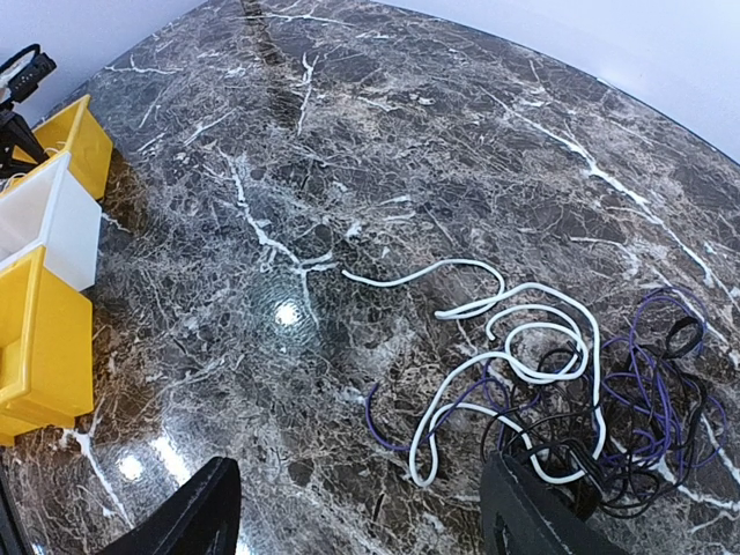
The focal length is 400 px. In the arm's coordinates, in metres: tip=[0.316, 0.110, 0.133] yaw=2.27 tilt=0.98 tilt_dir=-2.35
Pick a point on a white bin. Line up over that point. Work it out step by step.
White bin: pixel (50, 213)
Where the gripper would land: (390, 484)
Gap right in the picture: about -0.262 m
Gap up in the picture: about 0.172 m
Picture right, in the arm's axes = (cos(yaw), sin(yaw)) = (cos(2.27), sin(2.27)) = (-0.644, 0.765)
Picture up, in the arm's axes = (-sin(yaw), cos(yaw)) = (-0.765, -0.644)
Move = gap right * picture right + gap up * picture up = -0.262 * (-0.644, 0.765) + 0.172 * (-0.765, -0.644) = (0.037, -0.311) m
Goal = tip + move = (0.316, 0.110) + (0.037, -0.311) = (0.353, -0.201) m
Distance to move = sqrt(0.037^2 + (-0.311)^2) = 0.313 m
Lined up to begin with (within 0.02 m)? 0.313 >= 0.02, so no
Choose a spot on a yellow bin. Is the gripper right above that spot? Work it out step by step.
Yellow bin: pixel (44, 315)
Where the gripper would land: (390, 484)
Gap right in the picture: about -0.236 m
Gap up in the picture: about 0.086 m
Picture right, in the arm's axes = (cos(yaw), sin(yaw)) = (cos(2.27), sin(2.27)) = (-0.644, 0.765)
Picture up, in the arm's axes = (-sin(yaw), cos(yaw)) = (-0.765, -0.644)
Move = gap right * picture right + gap up * picture up = -0.236 * (-0.644, 0.765) + 0.086 * (-0.765, -0.644) = (0.086, -0.236) m
Goal = tip + move = (0.316, 0.110) + (0.086, -0.236) = (0.402, -0.126) m
Distance to move = sqrt(0.086^2 + (-0.236)^2) = 0.251 m
Lined up (within 0.02 m)? 0.251 >= 0.02, so no
